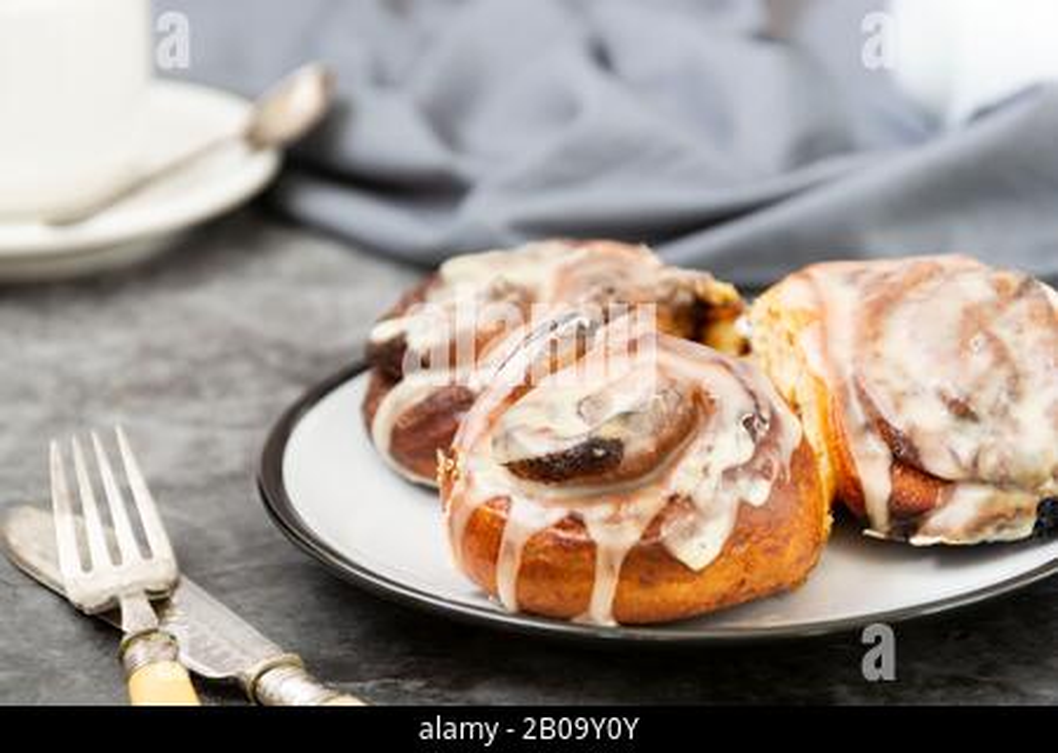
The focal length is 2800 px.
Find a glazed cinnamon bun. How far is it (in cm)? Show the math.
Position in the image: (628, 478)
Edge pixels: (445, 460), (826, 502)
Span in the image = √((826 − 445)² + (502 − 460)²) = 383 px
Real span ≈ 8.7 cm
Distance from the camera = focal length × real span / span in the image = 2800 × 8.7 / 383 = 63.6 cm
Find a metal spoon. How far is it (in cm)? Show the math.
Position in the image: (255, 132)
Edge pixels: (48, 224), (332, 85)
Span in the image = √((332 − 48)² + (224 − 85)²) = 316 px
Real span ≈ 11.1 cm
Distance from the camera = focal length × real span / span in the image = 2800 × 11.1 / 316 = 98.4 cm
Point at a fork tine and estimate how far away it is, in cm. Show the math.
Position in the image: (64, 518)
Edge pixels: (55, 441), (69, 580)
Span in the image = √((69 − 55)² + (580 − 441)²) = 140 px
Real span ≈ 3.4 cm
Distance from the camera = focal length × real span / span in the image = 2800 × 3.4 / 140 = 68.0 cm
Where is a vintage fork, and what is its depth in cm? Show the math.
Position in the image: (123, 570)
Edge pixels: (76, 438), (168, 704)
Span in the image = √((168 − 76)² + (704 − 438)²) = 281 px
Real span ≈ 6.8 cm
Distance from the camera = focal length × real span / span in the image = 2800 × 6.8 / 281 = 67.8 cm
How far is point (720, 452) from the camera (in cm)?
64.0
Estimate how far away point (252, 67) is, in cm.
104.0
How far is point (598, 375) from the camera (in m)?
0.651
